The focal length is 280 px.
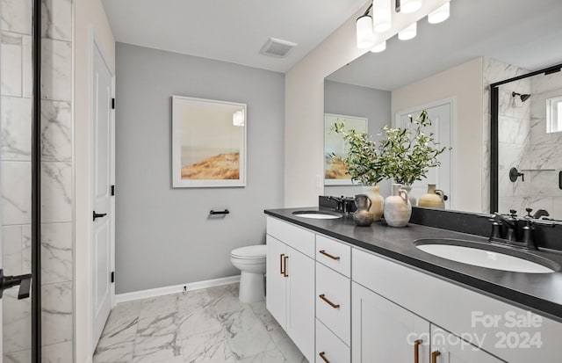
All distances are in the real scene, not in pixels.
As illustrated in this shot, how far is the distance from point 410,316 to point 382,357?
0.27m

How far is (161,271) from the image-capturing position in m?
2.81

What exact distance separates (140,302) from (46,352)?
1.35 m

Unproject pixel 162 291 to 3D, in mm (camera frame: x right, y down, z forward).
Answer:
(-1179, 1088, 2801)

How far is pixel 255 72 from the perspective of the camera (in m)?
3.22

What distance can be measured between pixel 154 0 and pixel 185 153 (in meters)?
1.31

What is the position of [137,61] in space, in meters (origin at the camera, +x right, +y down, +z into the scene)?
(-1.37, -1.15, 2.70)

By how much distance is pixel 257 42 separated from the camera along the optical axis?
265cm

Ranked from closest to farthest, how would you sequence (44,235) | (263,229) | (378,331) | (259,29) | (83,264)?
(378,331) < (44,235) < (83,264) < (259,29) < (263,229)

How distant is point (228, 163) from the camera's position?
121 inches

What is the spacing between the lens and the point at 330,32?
8.12 feet

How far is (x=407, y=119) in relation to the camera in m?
1.77

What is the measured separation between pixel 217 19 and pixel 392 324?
240 cm

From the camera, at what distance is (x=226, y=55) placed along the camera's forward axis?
2.92m

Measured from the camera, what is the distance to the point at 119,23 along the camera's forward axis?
232 cm

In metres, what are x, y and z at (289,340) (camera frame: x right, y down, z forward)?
(0.06, 1.15, 2.04)

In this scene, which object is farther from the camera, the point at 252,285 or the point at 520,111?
the point at 252,285

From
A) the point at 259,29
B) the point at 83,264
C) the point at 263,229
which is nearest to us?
the point at 83,264

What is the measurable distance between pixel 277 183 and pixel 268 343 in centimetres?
175

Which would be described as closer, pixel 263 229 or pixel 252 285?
pixel 252 285

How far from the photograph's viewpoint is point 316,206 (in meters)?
2.69

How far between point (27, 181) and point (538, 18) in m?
2.23

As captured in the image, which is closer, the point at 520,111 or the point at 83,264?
the point at 520,111
